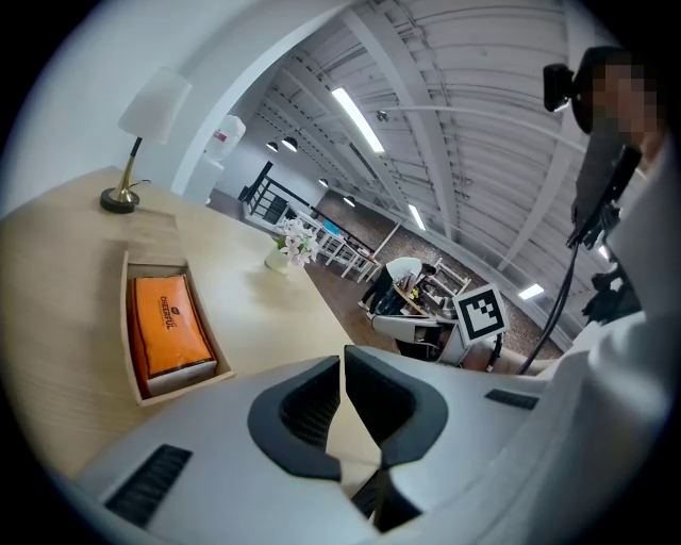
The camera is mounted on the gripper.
Input: camera distance: the point at (x=332, y=169) less than the point at (x=476, y=283)? Write 1 for yes and 0 for no.
Output: 0
Input: Checking: how far is the point at (x=256, y=370) from the point at (x=458, y=292)? [centimeters] Number only.
Output: 479
Input: Give me the direct distance from the point at (x=412, y=150) to the point at (x=386, y=280). [centimeters] Number only.
Output: 242
Input: Does the point at (x=256, y=370) or the point at (x=386, y=280) sit farther from the camera?
Output: point at (x=386, y=280)
Input: Please compare the point at (x=412, y=150) and the point at (x=458, y=292) and say which is nearer to the camera.
Output: point at (x=412, y=150)
Input: Find out if the point at (x=461, y=160) is farther than 93cm from the camera
Write 1 for yes and 0 for no.
Output: 1
Input: What's the spatial distance between the point at (x=461, y=160) and the point at (x=476, y=283)? [centimeters] Number only.
Output: 320
